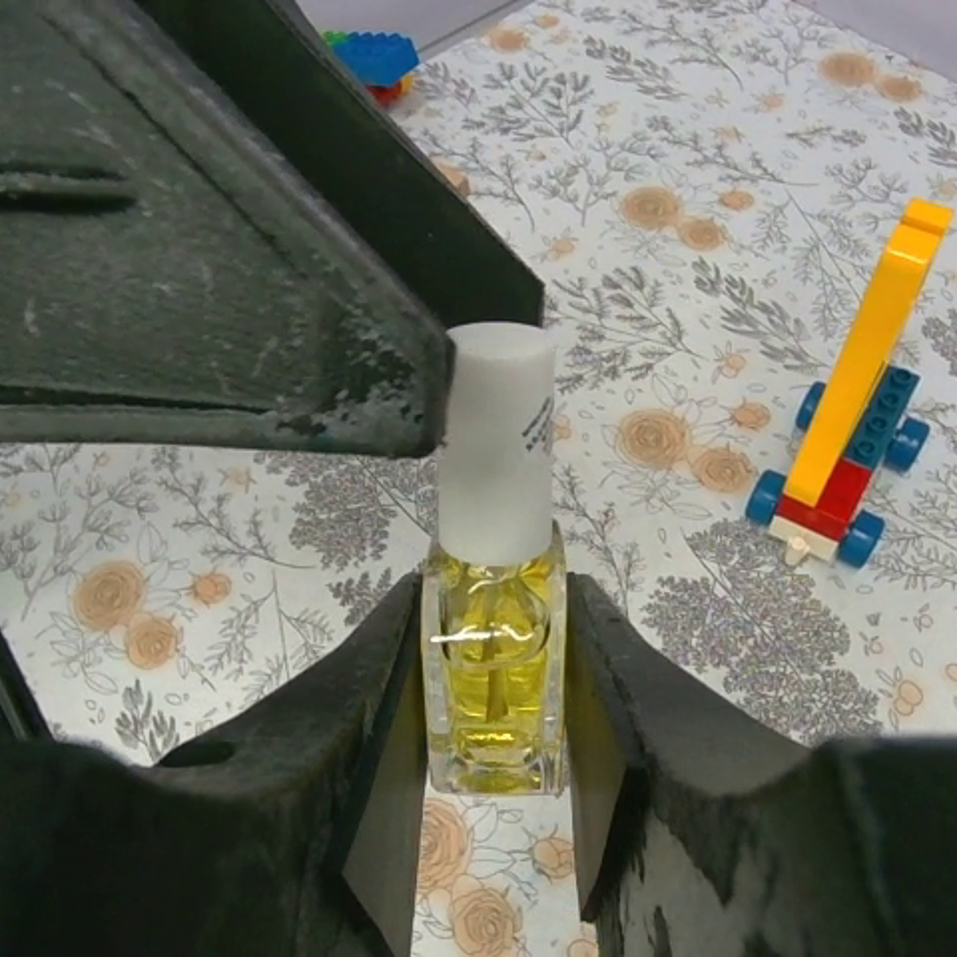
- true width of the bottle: 19 mm
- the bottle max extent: 66 mm
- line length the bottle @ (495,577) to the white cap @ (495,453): 18 mm
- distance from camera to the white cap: 111 mm
